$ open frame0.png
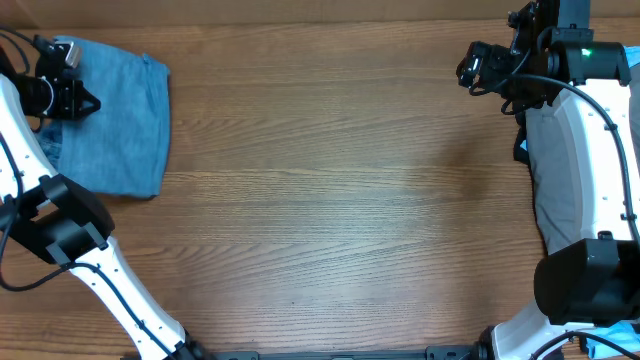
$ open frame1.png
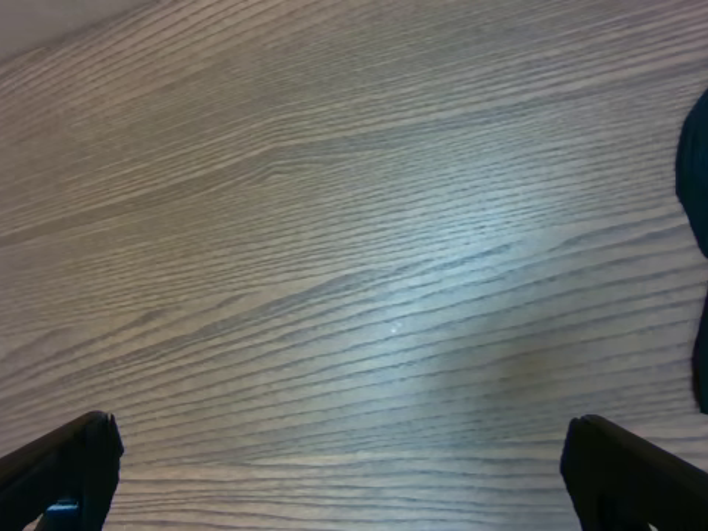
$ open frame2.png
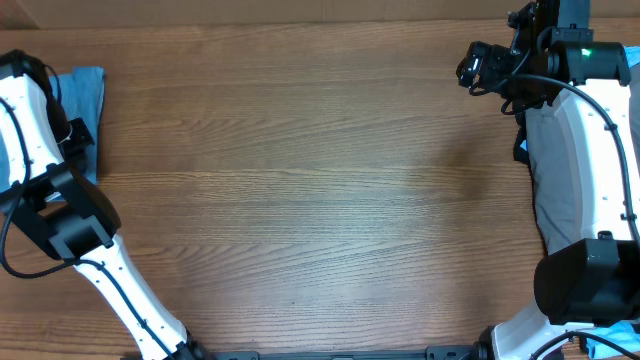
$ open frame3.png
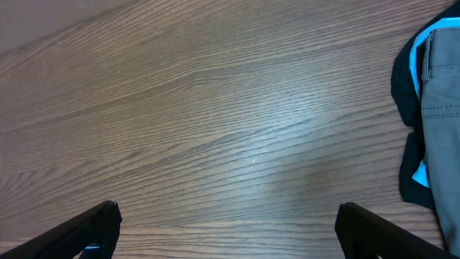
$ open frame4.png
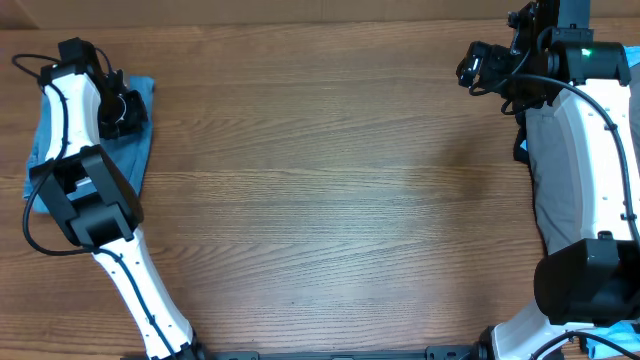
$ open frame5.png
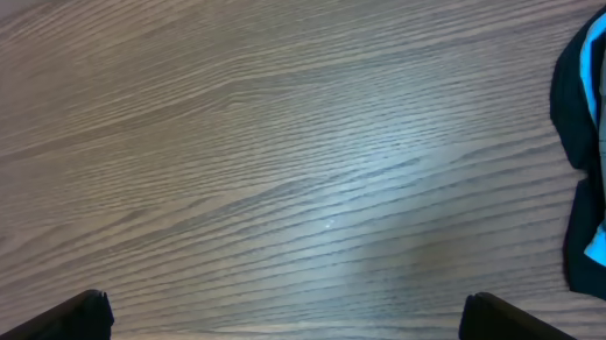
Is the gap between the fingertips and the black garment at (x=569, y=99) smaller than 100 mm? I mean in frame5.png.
no
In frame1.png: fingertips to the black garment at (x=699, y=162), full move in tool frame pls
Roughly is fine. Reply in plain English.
The TCP reaches the black garment at (x=699, y=162) after a tool-frame translation of 202 mm to the right, 12 mm up and 198 mm forward.
